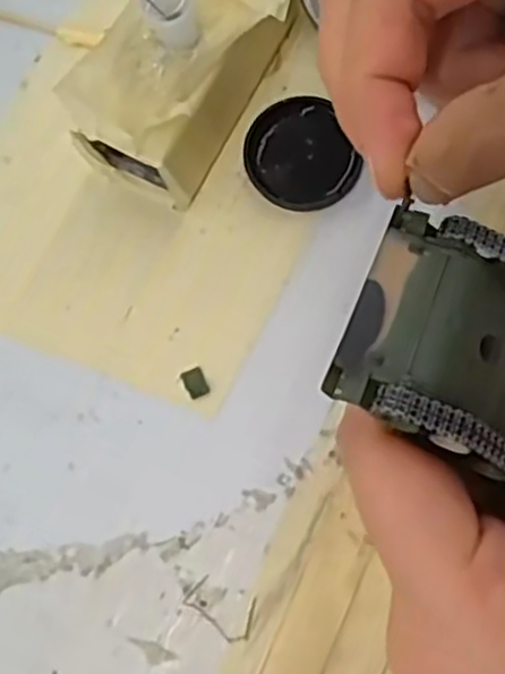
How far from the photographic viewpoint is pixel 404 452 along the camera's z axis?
0.155 m

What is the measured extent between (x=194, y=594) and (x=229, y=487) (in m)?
0.027

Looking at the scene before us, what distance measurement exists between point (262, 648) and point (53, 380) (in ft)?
0.305

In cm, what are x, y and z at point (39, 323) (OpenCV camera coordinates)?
(-6.1, -0.5, 25.0)

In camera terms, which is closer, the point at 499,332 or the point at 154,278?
the point at 499,332

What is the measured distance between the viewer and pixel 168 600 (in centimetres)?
23.0

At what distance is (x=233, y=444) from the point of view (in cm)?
23.4

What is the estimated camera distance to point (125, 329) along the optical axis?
24.6cm

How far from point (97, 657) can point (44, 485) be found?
0.152 ft

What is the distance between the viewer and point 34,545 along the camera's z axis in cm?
23.9

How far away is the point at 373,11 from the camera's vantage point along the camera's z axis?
147 mm

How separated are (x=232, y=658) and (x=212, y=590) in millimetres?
17

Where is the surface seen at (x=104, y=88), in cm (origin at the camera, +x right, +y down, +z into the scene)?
(-4.0, -6.8, 22.1)

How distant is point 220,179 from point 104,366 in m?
0.065

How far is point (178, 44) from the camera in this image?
0.221 m

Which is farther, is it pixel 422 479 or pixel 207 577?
pixel 207 577

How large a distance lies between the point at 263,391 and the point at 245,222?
2.00 inches

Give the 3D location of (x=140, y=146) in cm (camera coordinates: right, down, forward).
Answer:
(-3.0, -5.2, 21.9)

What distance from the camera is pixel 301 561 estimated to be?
225 mm

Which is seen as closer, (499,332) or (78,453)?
(499,332)

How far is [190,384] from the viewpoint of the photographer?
238 millimetres
